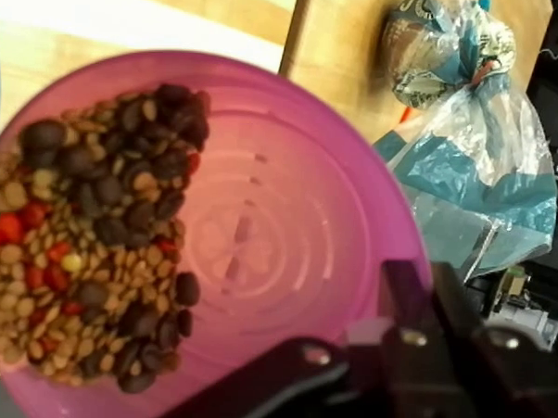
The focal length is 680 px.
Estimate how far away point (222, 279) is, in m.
0.190
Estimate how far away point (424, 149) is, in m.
0.591
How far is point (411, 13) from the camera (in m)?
0.644
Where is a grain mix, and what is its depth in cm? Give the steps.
Location: (85, 296)
Edges: (75, 384), (92, 106)
Size in the image = sqrt((92 - 75)^2 + (384 - 106)^2) = 279 px
Real size: about 7.3 cm
Distance = focal length * real size / size in the image = 680 * 7.3 / 279 = 17.8 cm
